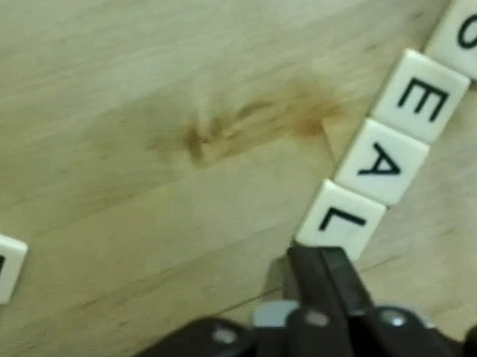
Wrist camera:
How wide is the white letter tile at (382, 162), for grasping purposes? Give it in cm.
Close to 1.9 cm.
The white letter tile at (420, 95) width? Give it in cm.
About 1.9 cm.
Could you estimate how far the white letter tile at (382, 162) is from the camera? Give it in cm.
It's about 17.0 cm away.
